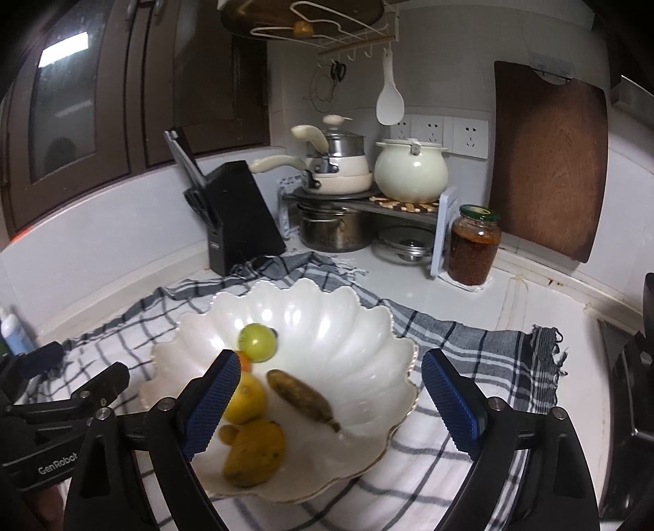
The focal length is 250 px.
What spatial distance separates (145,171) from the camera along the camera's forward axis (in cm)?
41.7

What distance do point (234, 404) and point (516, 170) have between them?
60.4 centimetres

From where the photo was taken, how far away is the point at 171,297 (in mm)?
432

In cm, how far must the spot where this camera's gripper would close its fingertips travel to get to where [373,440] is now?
11.6

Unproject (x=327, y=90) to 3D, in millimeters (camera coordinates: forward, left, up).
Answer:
(515, 9, 494)

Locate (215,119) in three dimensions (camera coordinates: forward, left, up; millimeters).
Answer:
(494, 293, 412)

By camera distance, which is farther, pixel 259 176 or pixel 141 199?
pixel 259 176

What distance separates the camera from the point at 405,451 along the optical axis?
198 millimetres

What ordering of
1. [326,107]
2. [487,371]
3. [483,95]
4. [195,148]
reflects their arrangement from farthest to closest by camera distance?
1. [326,107]
2. [195,148]
3. [483,95]
4. [487,371]

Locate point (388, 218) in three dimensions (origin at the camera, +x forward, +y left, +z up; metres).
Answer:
(0.612, -0.147, 0.158)

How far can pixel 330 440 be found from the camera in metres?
0.209

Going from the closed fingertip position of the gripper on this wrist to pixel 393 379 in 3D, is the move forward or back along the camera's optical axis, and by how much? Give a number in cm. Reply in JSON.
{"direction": "forward", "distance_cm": 10.6}

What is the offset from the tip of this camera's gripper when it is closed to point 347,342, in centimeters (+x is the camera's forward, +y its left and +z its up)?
(18.2, -2.0, -4.0)

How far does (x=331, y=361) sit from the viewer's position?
0.991ft

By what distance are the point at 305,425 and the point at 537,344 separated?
34.7 cm

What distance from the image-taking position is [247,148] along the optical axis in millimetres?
596

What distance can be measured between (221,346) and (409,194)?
424 millimetres

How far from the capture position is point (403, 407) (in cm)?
18.6

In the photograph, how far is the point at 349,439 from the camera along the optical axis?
20.4 centimetres

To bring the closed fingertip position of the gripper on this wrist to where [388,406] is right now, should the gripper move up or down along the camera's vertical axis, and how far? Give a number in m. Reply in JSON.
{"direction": "down", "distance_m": 0.081}

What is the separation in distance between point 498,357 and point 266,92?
0.810 meters

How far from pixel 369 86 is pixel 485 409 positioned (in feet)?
2.250

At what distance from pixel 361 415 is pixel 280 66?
0.781m

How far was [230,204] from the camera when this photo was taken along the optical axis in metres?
0.441

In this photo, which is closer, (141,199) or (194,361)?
(194,361)

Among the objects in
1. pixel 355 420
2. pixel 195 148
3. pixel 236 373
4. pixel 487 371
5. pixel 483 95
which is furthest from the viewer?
pixel 195 148
